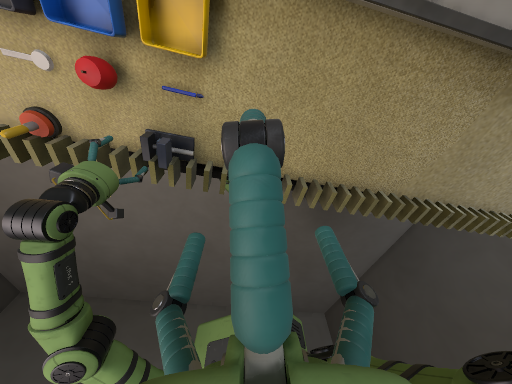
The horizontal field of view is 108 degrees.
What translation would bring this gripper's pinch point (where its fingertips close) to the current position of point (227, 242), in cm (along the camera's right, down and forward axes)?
(-32.6, 56.5, 199.1)

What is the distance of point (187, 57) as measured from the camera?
45.5 cm

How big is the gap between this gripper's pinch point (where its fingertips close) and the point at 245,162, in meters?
0.091

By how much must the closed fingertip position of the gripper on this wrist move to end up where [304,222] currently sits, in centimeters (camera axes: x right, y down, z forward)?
(50.8, 31.1, 182.8)

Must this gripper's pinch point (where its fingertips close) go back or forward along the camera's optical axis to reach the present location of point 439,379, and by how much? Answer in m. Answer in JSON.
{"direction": "forward", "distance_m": 0.060}

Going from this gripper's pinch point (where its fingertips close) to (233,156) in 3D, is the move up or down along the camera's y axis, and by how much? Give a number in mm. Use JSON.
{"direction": "up", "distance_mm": 18}

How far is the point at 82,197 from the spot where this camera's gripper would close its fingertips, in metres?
0.373

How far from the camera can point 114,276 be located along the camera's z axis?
2.483 m

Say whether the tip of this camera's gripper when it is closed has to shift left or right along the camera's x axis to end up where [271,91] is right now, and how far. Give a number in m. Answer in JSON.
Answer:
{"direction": "right", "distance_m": 0.040}

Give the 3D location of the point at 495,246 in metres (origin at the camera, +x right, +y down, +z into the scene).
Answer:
(1.774, 0.404, 1.383)

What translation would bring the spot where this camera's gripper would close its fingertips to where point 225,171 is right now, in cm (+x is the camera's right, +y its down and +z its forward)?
(-9.7, -7.4, 45.3)

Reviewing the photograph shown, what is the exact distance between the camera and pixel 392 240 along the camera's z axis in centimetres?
216.6

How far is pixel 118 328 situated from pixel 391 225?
3730 mm

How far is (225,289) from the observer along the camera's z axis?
2.750m

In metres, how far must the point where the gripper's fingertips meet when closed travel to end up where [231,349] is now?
0.096

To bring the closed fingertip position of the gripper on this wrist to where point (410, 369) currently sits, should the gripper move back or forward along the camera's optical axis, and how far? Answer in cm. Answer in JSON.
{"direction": "forward", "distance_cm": 9.6}

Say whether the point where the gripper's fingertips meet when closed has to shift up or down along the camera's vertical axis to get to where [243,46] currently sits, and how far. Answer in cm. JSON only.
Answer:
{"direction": "up", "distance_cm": 35.6}

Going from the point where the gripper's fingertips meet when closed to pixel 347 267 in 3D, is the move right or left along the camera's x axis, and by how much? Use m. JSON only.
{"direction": "right", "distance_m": 0.055}

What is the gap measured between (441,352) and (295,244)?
4.850ft

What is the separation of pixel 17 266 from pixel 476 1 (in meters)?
4.117
